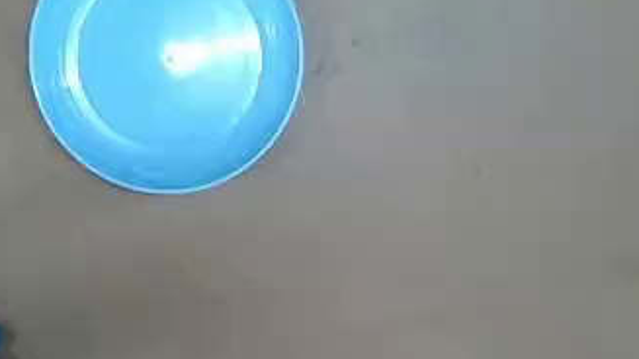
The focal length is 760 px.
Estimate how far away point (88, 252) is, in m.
0.591
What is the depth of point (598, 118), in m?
0.584
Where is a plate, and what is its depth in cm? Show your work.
Position in the image: (163, 45)
Endpoints: (30, 54), (301, 54)
Size in the image = 301 − 30 = 271 px
True size ≈ 19.8 cm
Depth = focal length × true size / size in the image = 760 × 19.8 / 271 = 55.5 cm
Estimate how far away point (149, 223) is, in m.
0.588
